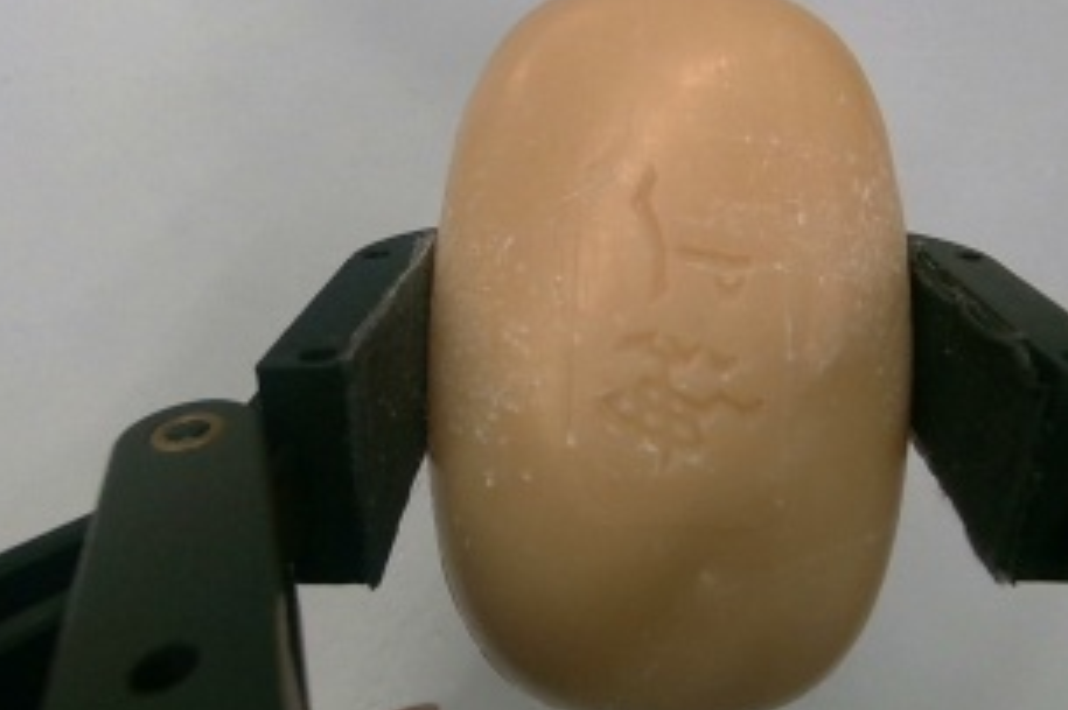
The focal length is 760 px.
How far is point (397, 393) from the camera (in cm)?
8.2
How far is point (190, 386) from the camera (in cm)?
18.1
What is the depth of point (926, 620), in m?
0.172
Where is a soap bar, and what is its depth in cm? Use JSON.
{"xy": [670, 299], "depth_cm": 7.6}
